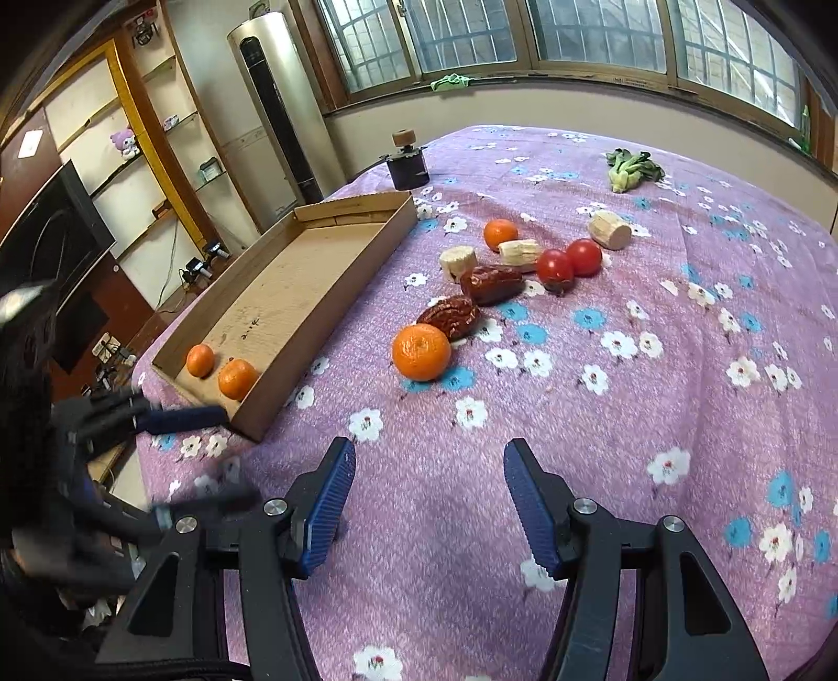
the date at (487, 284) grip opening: 2.9 centimetres
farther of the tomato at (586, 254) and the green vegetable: the green vegetable
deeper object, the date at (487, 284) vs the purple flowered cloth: the date
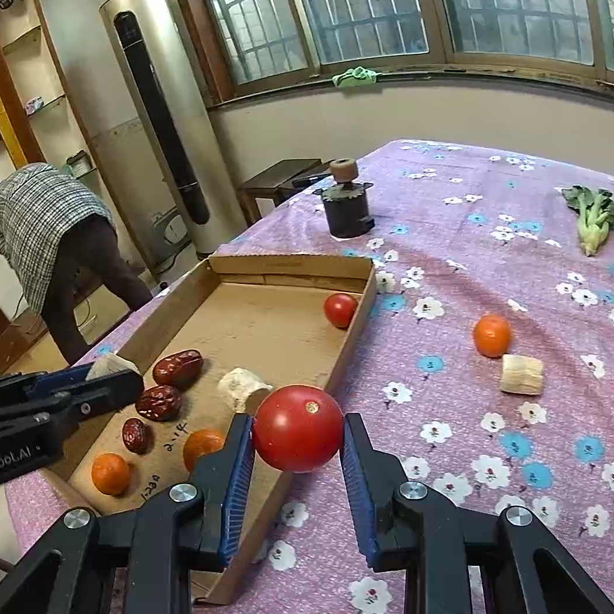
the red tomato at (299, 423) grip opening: 2.9 centimetres
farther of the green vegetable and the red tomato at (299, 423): the green vegetable
